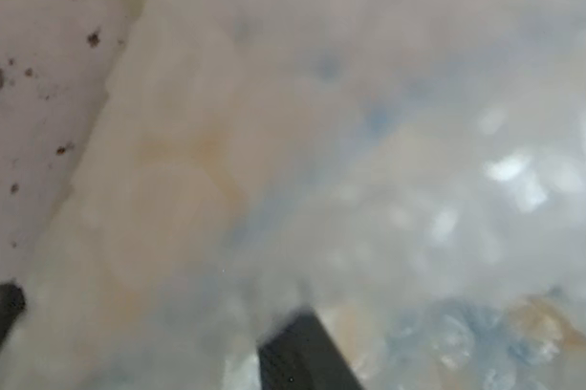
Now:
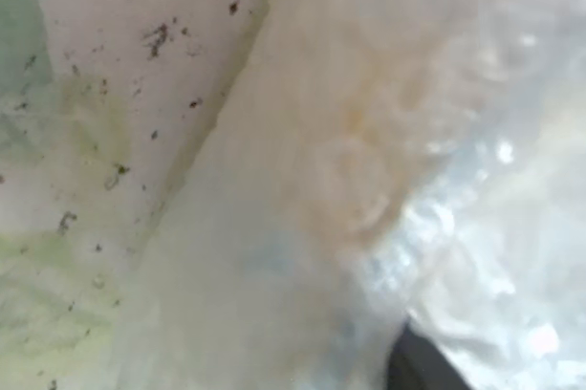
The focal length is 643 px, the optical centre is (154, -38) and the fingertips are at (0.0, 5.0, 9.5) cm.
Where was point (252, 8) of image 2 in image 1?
[121, 36]
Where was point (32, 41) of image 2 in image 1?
out of view
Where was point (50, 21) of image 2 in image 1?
out of view
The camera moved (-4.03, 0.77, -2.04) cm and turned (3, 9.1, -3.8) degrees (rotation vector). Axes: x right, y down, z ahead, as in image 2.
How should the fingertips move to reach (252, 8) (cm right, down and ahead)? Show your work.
In image 1: (121, 36)
Lens distortion: small
Without the rotation = (121, 36) rotated by (-3, -9.1, 3.8) degrees = (10, 67)
Shift in x = 10 - 252 = -242 px
Pixels from centre = 10 - 154 = -144 px
Depth = (focal length × move right - pixels from centre × move ahead) / shift = (643 × (-4.03) - (-144) × (-2.04)) / (-242) = (-2591.29 - 293.76) / (-242) = -2885.05 / (-242) = 11.9 cm
Right of the camera = (x - centre x) × depth / focal length = (252 - 154) × 11.9 / 643 = 1.8 cm
Down from the camera = (y - centre y) × depth / focal length = (8 - (-38)) × 11.9 / 643 = 0.9 cm
From the fingertips = (right, down, depth) - fingertips = (1.8, 0.9, 11.9) - (0.0, 5.0, 9.5) = (1.8, -4.1, 2.4) cm
Between the fingers? no
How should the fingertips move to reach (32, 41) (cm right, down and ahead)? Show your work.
In image 1: out of view, so can't triangulate
Depth ≈ 9.7 cm
Right of the camera = (x - centre x) × depth / focal length = (32 - 154) × 9.7 / 643 = -1.8 cm
Down from the camera = (y - centre y) × depth / focal length = (41 - (-38)) × 9.7 / 643 = 1.2 cm
From the fingertips = (right, down, depth) - fingertips = (-1.8, 1.2, 9.7) - (0.0, 5.0, 9.5) = (-1.8, -3.8, 0.2) cm
Between the fingers? no
